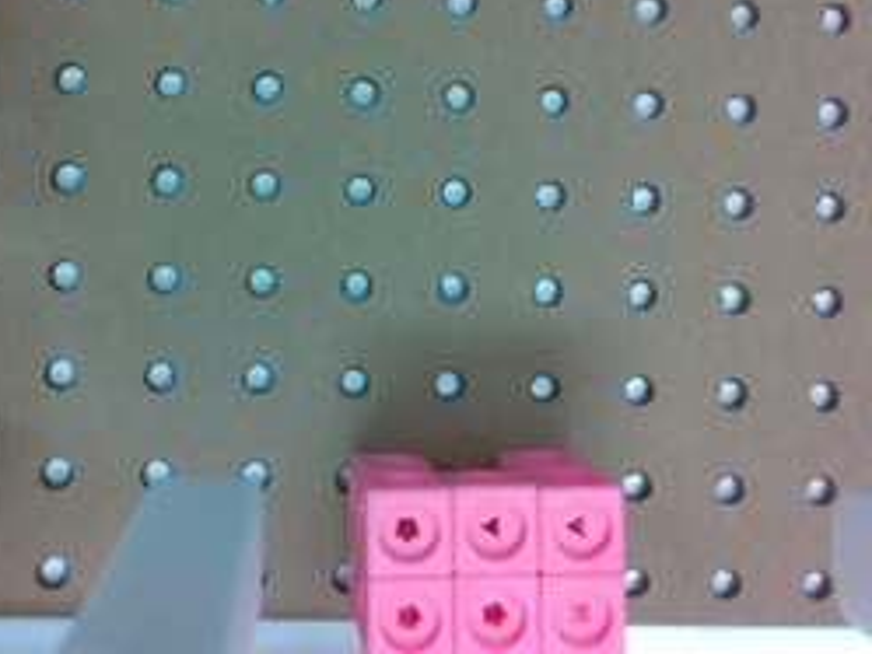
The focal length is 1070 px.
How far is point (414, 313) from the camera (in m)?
0.282
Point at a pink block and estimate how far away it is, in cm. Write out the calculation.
Location: (495, 606)
Opposite edges: (457, 613), (537, 613)
Apparent size = 537 - 457 = 80 px
Actual size: about 1.8 cm
Distance from the camera = focal length * actual size / apparent size = 1070 * 1.8 / 80 = 24.1 cm
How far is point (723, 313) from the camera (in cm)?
28.8
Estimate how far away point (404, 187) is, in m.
0.282
